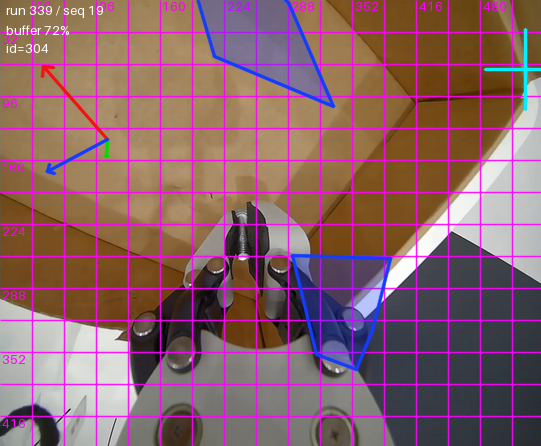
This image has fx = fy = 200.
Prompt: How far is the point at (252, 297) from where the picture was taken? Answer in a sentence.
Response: The depth is 18.7 centimetres.

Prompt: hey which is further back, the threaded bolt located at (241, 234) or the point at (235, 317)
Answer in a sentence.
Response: The point at (235, 317) is deeper.

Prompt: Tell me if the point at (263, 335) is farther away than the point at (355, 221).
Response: Yep.

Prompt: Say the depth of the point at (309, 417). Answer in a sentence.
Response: I'd say 4.6 centimetres.

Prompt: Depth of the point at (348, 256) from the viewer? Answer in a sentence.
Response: It's roughly 12.6 centimetres from the lens.

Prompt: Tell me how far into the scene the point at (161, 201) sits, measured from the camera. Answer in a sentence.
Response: I'd estimate 14.0 centimetres.

